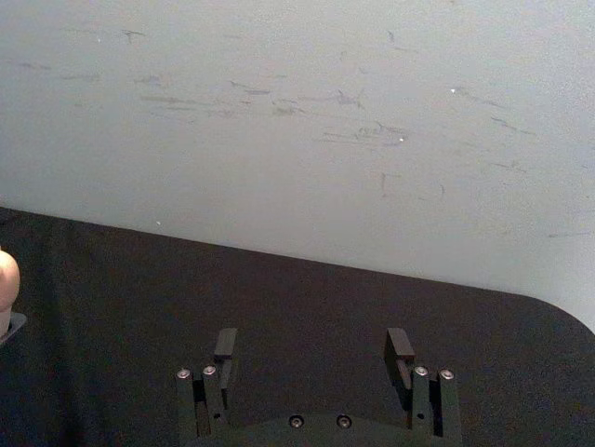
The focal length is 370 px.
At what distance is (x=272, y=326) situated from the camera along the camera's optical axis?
322 mm

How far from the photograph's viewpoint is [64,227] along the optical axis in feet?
1.417

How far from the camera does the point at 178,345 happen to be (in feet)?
0.961

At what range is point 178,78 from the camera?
1.203 feet

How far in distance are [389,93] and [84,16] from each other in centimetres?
30.5

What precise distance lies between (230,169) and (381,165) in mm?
162

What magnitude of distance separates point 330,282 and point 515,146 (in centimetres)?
22.5

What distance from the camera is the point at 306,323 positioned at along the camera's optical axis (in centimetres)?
33.0

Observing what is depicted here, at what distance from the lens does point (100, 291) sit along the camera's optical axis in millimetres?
340

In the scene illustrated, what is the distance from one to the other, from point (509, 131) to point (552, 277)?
178 mm

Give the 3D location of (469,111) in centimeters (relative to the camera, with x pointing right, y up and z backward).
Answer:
(16.2, 10.6, -34.1)

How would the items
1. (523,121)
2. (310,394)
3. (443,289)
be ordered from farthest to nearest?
(443,289), (523,121), (310,394)

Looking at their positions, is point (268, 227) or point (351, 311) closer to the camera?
point (351, 311)

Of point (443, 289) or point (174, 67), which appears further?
point (443, 289)

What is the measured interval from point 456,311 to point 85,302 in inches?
13.94

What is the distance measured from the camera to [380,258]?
423 millimetres

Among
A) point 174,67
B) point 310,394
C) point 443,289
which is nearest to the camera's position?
point 310,394

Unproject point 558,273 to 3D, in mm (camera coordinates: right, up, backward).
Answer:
(290, -55, -400)

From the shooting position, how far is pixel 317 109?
0.361 m

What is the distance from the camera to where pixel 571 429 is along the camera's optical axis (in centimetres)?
26.6

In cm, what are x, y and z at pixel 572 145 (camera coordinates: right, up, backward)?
(26.0, 7.4, -34.2)

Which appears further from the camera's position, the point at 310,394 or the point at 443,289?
the point at 443,289

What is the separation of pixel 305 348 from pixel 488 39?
30.8 cm
